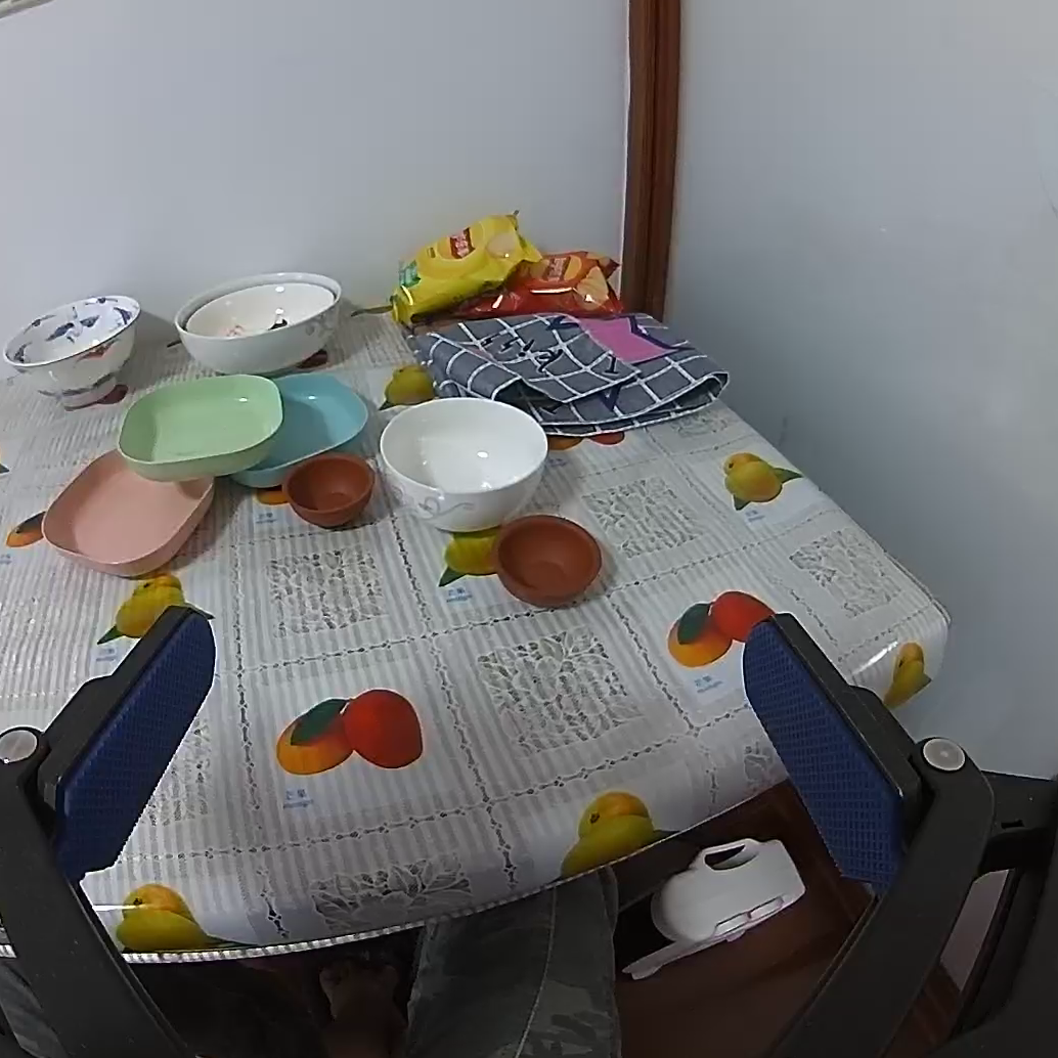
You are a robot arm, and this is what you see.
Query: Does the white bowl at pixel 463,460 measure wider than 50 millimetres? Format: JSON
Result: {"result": true}
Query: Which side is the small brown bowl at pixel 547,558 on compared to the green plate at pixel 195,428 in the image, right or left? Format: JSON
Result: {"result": "right"}
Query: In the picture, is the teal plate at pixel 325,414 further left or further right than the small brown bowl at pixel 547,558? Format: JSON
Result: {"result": "left"}
